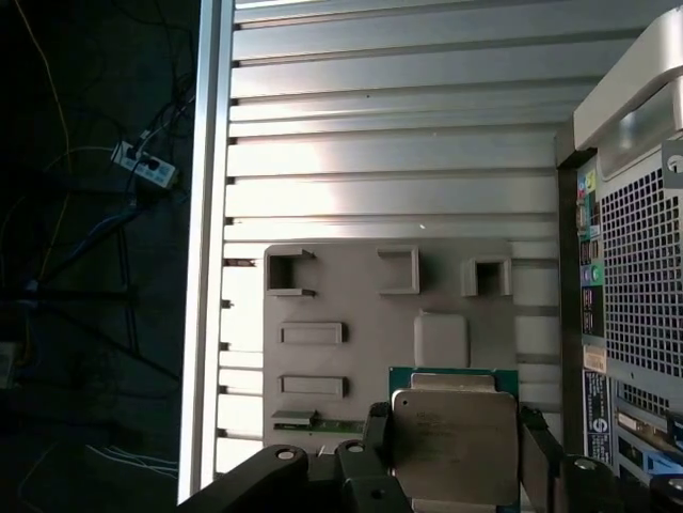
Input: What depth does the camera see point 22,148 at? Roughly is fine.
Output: approximately 1383 millimetres
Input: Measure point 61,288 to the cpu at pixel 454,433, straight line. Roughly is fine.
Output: approximately 1483 millimetres
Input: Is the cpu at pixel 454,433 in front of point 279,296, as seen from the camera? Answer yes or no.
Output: yes
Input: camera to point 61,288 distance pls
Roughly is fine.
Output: approximately 1314 millimetres
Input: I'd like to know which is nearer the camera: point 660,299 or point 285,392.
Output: point 660,299
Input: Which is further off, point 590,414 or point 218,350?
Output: point 218,350
